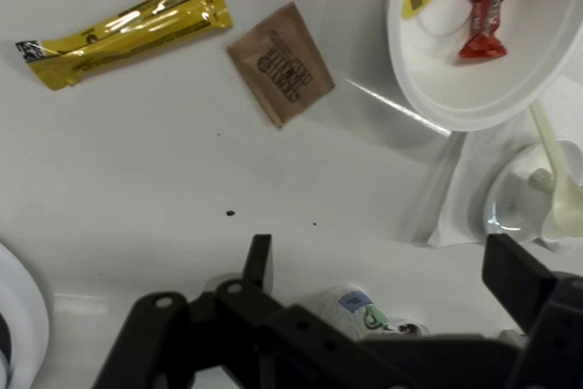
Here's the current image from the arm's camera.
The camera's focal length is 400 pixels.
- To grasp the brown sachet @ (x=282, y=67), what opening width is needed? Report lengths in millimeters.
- 52 millimeters
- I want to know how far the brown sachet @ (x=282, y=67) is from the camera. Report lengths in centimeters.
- 25 centimeters
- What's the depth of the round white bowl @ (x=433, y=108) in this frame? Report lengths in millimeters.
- 253 millimeters
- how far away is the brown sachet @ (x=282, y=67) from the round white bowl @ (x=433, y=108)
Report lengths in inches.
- 4 inches
